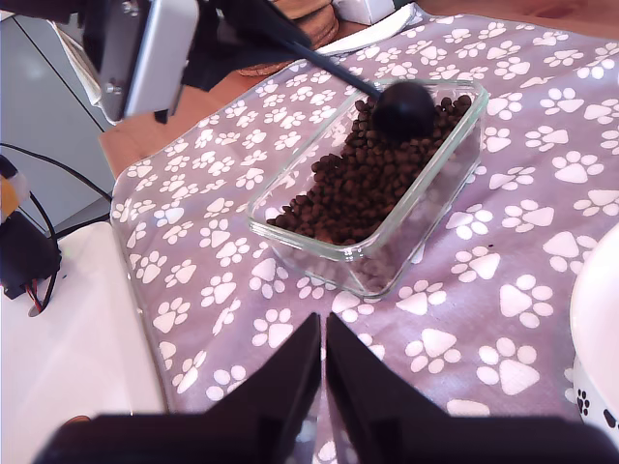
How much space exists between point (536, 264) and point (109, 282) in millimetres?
365

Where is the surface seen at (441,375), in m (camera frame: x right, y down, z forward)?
(0.071, 0.080, 0.248)

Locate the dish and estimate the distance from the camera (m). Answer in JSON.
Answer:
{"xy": [387, 262], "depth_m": 0.269}

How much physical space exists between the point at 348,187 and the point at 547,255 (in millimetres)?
143

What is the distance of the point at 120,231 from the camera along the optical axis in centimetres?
49.0

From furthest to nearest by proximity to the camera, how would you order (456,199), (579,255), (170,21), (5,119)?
(5,119) > (456,199) > (579,255) > (170,21)

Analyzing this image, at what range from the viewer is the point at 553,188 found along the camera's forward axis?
0.316m

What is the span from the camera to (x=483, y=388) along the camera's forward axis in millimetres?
236

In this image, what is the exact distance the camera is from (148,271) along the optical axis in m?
0.417

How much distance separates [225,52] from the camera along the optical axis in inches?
11.63

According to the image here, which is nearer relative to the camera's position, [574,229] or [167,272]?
[574,229]

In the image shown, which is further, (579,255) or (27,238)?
(27,238)

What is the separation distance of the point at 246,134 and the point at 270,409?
500 mm

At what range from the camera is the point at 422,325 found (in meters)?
0.275

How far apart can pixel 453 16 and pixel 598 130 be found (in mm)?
301

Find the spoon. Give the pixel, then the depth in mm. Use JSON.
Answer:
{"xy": [403, 108], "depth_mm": 316}

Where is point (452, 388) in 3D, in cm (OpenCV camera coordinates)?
(7.5, 8.5, 24.1)

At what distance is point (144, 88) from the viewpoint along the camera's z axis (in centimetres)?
21.8

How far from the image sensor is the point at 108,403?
31.6 cm
